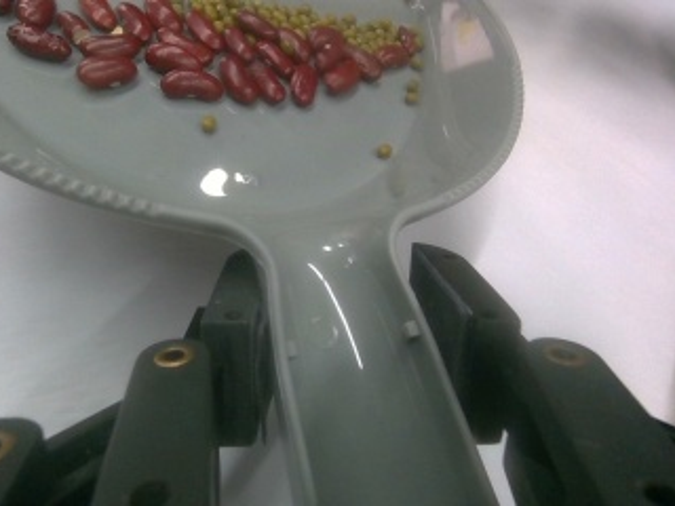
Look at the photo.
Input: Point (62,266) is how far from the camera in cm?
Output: Approximately 14.5 cm.
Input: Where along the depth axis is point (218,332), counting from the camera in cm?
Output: It's 7.1 cm away.
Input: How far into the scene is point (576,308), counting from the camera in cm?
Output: 20.1 cm, roughly.
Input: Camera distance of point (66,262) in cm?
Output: Approximately 14.7 cm.
